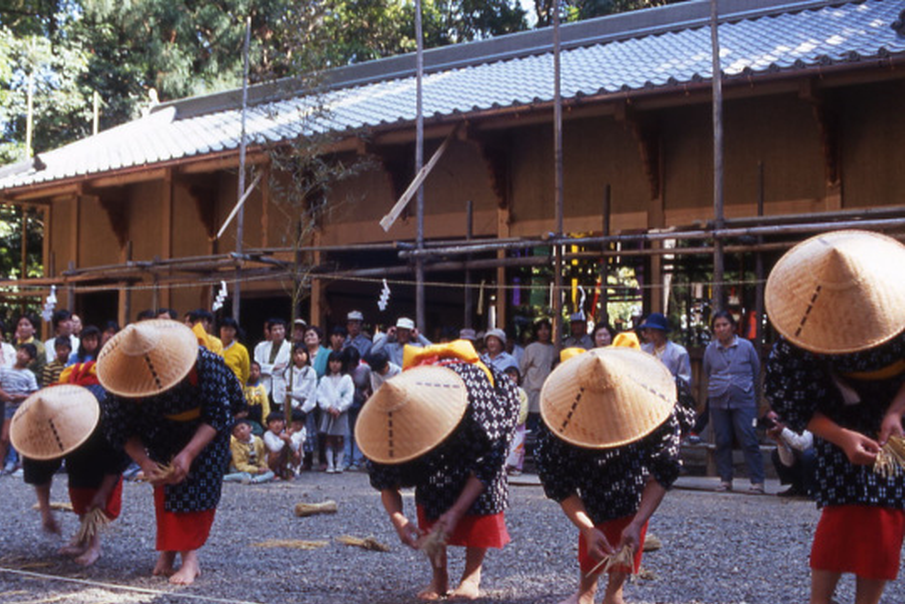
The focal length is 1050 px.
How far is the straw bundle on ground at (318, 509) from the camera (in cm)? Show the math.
Endpoints: (294, 510), (338, 506)
Physical span ≈ 33.4 cm
Span in pixels = √((338 − 294)² + (510 − 506)²) = 44 px
Distance from the camera = focal length × physical span / span in pixels = 1050 × 33.4 / 44 = 797.0 cm
